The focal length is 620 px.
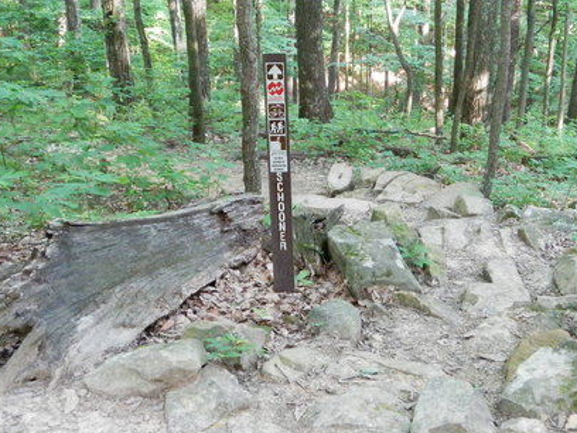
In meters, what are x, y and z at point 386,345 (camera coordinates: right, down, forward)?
(0.80, 1.03, 4.95)

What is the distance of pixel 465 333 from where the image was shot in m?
5.05

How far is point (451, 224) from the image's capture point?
7.19 metres

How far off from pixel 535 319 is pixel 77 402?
353cm

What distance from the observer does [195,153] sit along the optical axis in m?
9.63

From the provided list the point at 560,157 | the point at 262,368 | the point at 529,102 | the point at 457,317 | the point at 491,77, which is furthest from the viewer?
the point at 529,102

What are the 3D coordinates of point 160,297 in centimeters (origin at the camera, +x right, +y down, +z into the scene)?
(-96, 62, 506)

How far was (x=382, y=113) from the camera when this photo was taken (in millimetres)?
15889

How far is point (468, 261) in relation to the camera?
255 inches

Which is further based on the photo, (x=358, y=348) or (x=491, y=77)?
(x=491, y=77)

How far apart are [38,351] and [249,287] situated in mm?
1776

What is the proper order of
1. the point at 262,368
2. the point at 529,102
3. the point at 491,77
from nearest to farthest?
the point at 262,368, the point at 491,77, the point at 529,102

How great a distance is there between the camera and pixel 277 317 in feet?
16.9

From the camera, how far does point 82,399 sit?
418cm

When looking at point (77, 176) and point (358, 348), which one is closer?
point (358, 348)

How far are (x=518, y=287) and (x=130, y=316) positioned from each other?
11.3ft

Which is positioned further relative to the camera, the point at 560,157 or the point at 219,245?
the point at 560,157

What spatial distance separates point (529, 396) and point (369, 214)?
3262 millimetres

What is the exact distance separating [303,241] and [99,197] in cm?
300

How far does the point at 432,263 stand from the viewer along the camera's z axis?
20.2 ft

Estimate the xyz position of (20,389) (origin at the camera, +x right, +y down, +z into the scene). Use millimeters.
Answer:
(-1639, 1074, 4271)

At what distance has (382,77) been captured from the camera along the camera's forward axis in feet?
89.9

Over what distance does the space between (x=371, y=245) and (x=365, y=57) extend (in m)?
20.0
